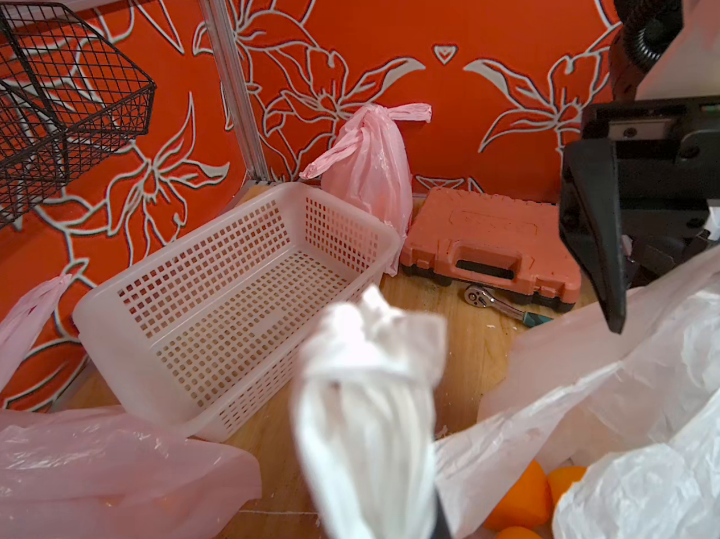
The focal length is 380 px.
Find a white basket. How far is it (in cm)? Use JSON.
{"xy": [194, 328], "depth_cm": 55.4}
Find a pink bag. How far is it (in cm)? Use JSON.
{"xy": [361, 169], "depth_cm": 59.7}
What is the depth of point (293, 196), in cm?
65.9
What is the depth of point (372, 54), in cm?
73.9
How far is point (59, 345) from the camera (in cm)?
50.0
